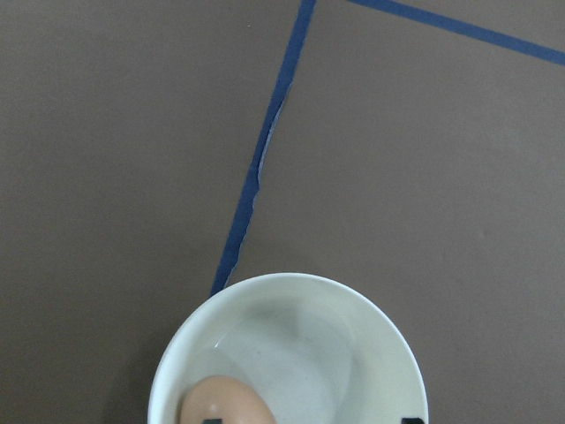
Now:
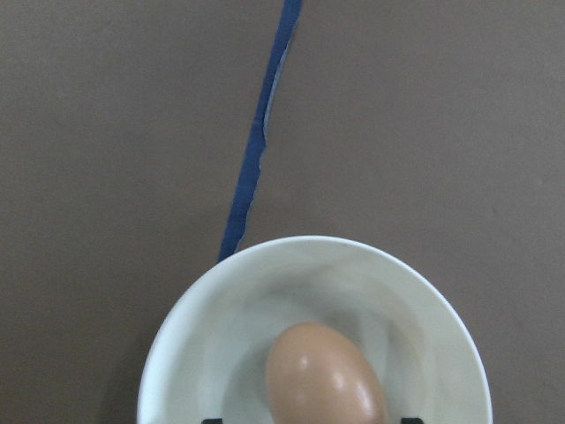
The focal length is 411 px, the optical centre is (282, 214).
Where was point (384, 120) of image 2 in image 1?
[358, 174]
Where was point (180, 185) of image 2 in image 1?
[184, 218]
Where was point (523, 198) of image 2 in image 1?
[466, 246]
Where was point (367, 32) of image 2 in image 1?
[349, 98]
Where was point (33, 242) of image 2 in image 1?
[52, 260]
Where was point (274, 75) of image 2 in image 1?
[270, 129]
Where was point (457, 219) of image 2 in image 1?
[413, 260]
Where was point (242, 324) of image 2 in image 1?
[231, 340]
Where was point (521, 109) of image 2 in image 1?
[469, 173]
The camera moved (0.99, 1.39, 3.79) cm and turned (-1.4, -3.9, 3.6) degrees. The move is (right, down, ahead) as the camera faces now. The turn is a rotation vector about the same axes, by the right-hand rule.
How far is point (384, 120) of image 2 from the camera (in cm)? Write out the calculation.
Match in image 1: (358, 174)
Lens distortion: small
Without the rotation = (358, 174) rotated by (1.4, 3.9, -3.6) degrees = (385, 157)
Shift in y = 157 - 120 = 37 px
Pixels from centre = 157 - 214 = -57 px
Depth = (focal length × move down - pixels from centre × move ahead) / shift = (411 × 1.39 - (-57) × 3.79) / 37 = (571.29 - (-216.03)) / 37 = 787.32 / 37 = 21.3 cm
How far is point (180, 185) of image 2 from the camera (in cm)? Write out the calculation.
Match in image 1: (184, 218)
Lens distortion: small
Without the rotation = (184, 218) rotated by (1.4, 3.9, -3.6) degrees = (213, 213)
Shift in x = 213 - 180 = 33 px
Pixels from centre = 213 - 282 = -69 px
Depth = (focal length × move right - pixels from centre × move ahead) / shift = (411 × 0.99 - (-69) × 3.79) / 33 = (406.89 - (-261.51)) / 33 = 668.4 / 33 = 20.3 cm
